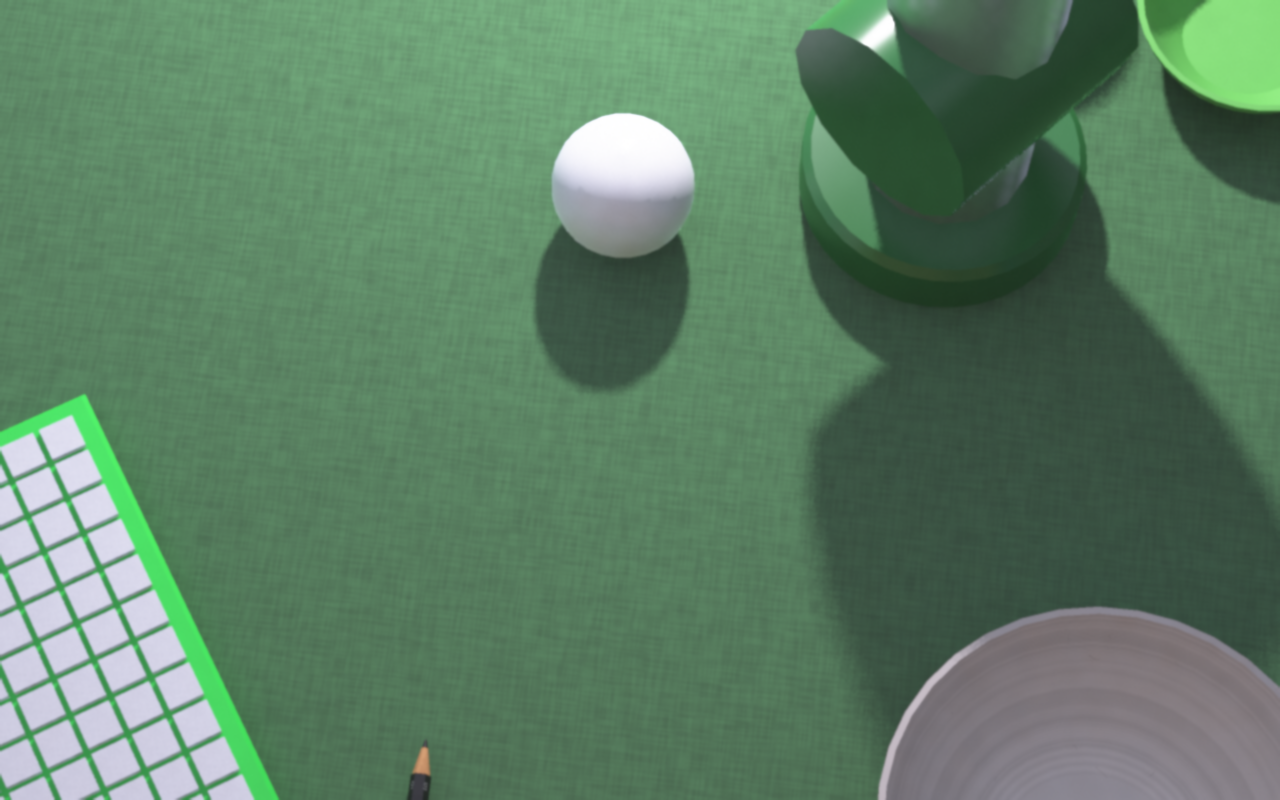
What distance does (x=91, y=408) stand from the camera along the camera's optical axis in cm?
127.0

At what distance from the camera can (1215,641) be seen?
1.175 metres

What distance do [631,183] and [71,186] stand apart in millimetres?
278

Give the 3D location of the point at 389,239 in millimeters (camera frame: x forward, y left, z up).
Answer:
(1320, 119, 76)

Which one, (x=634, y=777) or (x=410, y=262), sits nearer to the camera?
(x=634, y=777)

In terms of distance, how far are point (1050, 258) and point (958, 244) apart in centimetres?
5.2

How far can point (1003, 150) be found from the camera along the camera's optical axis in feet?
3.894

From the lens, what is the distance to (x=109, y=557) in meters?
1.235

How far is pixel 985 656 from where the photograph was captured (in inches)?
46.59

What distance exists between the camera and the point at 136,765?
1.195 metres

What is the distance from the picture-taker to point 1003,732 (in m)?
1.205

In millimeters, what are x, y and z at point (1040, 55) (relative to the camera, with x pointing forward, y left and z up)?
(1169, -169, 145)

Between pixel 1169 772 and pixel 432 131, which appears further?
pixel 432 131

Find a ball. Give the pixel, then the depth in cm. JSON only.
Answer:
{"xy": [623, 186], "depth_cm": 126.1}

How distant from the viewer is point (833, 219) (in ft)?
4.223

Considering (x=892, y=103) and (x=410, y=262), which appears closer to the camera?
(x=892, y=103)

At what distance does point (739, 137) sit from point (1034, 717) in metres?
0.322

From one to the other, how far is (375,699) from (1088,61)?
417mm
